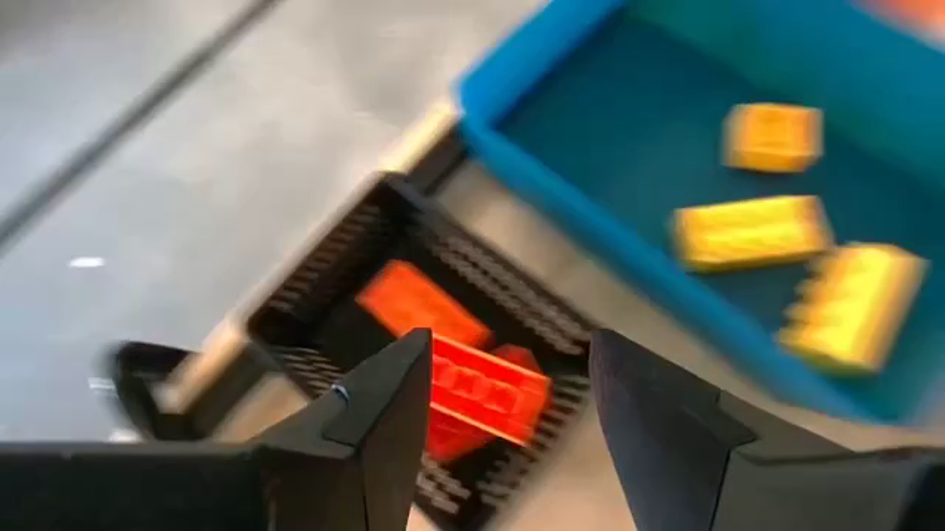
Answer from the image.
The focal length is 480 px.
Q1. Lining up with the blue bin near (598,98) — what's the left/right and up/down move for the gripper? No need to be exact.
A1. Right by 70mm, then up by 55mm.

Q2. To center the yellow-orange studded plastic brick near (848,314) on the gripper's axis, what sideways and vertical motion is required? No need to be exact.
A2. Right by 171mm, then down by 44mm.

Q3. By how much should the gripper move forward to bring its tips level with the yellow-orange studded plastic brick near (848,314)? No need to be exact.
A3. 114mm.

